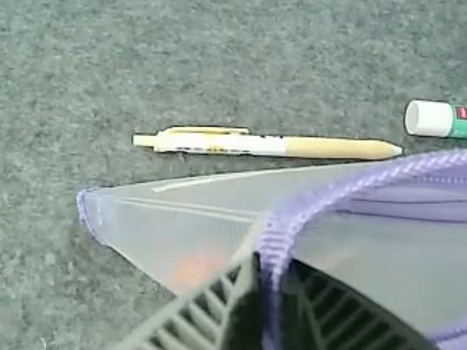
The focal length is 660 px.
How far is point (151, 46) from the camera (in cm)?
36.8
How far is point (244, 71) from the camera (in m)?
0.377
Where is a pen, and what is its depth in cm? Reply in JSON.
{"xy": [183, 139], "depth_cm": 33.6}
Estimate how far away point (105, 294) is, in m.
0.298
